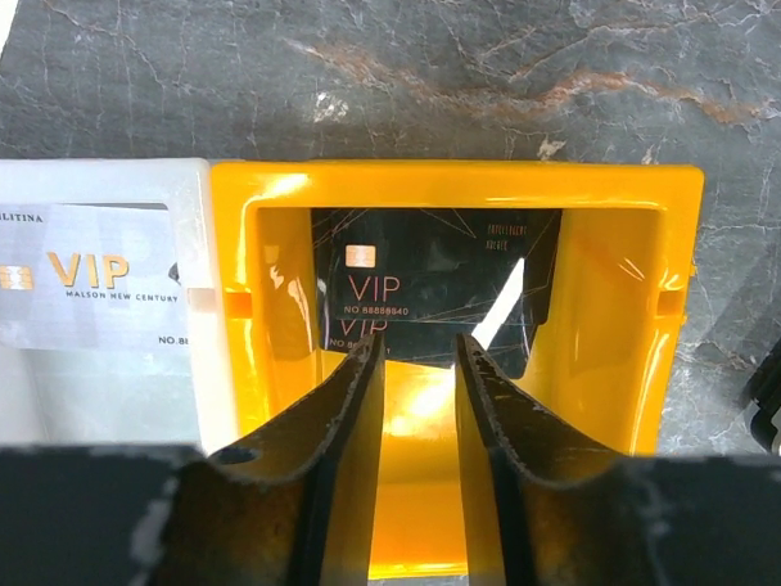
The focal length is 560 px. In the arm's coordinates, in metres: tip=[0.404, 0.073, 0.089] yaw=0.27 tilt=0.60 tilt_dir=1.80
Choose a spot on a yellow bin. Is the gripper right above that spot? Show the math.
Yellow bin: at (596, 370)
Going straight down, the gripper lands at: (415, 278)
Offset right in the image ≈ 0.060 m
Offset up in the image ≈ -0.021 m
Image right, in the arm's axes = (cos(yaw), sin(yaw)) = (cos(0.27), sin(0.27)) = (0.964, 0.267)
Image up, in the arm's axes = (-sin(yaw), cos(yaw)) = (-0.267, 0.964)
Move = offset right * image right + offset up * image up = 0.060 * (0.964, 0.267) + (-0.021) * (-0.267, 0.964) = (0.063, -0.004) m
New position = tip + move = (0.404, 0.073) + (0.063, -0.004) = (0.467, 0.069) m
Distance to move = sqrt(0.063^2 + (-0.004)^2) = 0.063 m
Lined up (within 0.02 m)? 0.063 >= 0.02, so no
